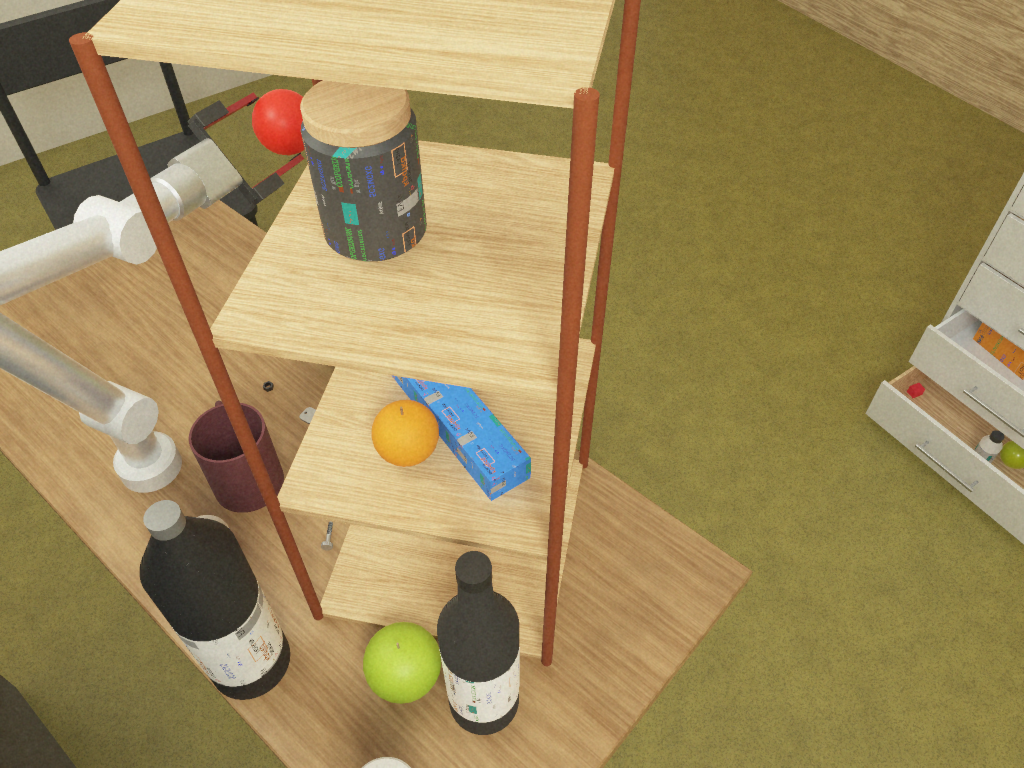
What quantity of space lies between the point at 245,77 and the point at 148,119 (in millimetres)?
397

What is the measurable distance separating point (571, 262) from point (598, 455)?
171.8cm

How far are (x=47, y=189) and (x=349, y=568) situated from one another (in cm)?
164.4

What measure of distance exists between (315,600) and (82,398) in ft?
1.107

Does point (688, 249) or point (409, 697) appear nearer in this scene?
point (409, 697)

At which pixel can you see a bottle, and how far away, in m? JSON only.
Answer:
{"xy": [480, 649], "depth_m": 0.751}

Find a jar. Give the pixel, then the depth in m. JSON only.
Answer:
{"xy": [364, 168], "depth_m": 0.605}

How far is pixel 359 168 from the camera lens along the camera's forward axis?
0.604m

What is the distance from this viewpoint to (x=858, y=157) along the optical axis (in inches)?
117.34

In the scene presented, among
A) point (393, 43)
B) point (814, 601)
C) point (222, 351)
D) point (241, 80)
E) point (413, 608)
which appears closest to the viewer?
point (393, 43)

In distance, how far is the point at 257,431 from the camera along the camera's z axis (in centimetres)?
108.4

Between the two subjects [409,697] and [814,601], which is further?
[814,601]

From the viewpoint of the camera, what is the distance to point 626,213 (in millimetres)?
2791

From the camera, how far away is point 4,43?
190.9 cm

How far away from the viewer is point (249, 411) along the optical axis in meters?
1.052

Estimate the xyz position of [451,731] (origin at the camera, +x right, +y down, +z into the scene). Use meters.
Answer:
(-0.064, 0.368, 0.906)

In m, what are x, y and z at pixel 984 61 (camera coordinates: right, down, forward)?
(1.697, -1.158, 3.074)

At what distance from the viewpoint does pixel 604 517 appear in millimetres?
1072

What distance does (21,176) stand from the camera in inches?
115.29
